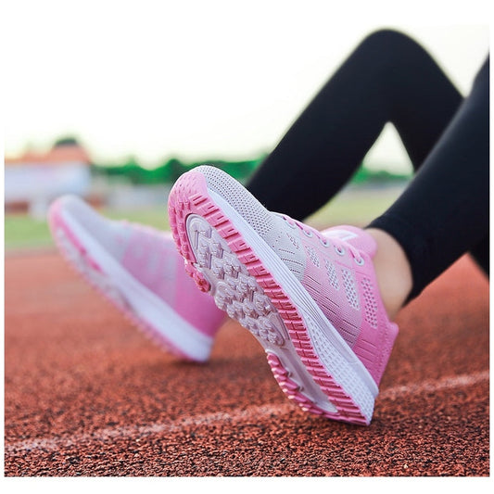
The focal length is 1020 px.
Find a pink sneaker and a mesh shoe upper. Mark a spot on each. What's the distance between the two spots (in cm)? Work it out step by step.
Pink sneaker: at (289, 292), depth ≈ 80.8 cm
Mesh shoe upper: at (323, 271), depth ≈ 84.7 cm
Gap across the image ≈ 3.4 cm
Depth gap = 84.7 − 80.8 = 3.9 cm
Distance = √(gap across the image² + depth gap²) = √(3.4² + 3.9²) = 5.2 cm
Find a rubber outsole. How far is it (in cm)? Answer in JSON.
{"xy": [256, 301], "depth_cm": 82.0}
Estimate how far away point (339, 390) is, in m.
0.841
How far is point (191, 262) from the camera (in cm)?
84.1
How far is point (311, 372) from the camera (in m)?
0.833
